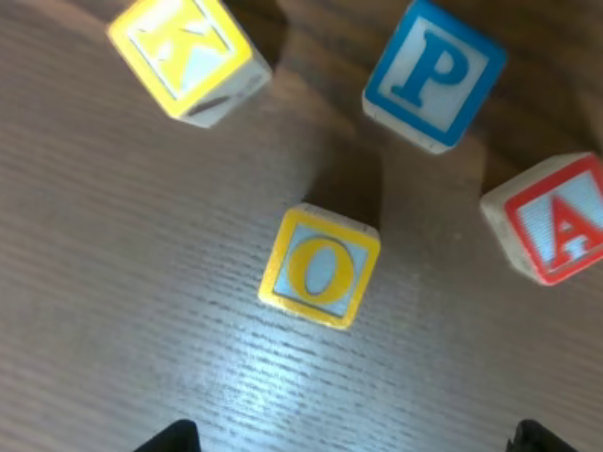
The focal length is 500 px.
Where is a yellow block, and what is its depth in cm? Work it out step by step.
Location: (325, 242)
Edges: (301, 316), (338, 216)
Apparent size = √((338 − 301)² + (316 − 216)²) = 107 px
Physical size ≈ 3.2 cm
Depth = focal length × physical size / apparent size = 500 × 3.2 / 107 = 15.0 cm
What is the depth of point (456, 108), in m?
0.136
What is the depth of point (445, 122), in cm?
13.7
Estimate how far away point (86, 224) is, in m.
0.177
